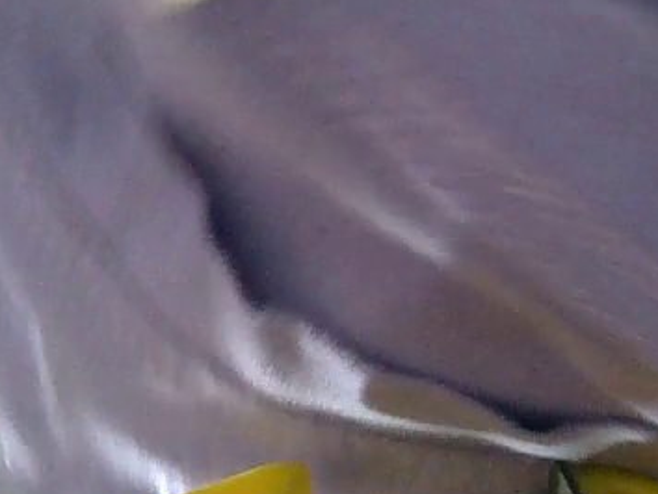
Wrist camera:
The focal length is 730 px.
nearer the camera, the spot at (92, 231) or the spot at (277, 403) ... the spot at (277, 403)
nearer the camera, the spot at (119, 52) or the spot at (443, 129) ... the spot at (443, 129)
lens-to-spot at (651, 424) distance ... 76 mm
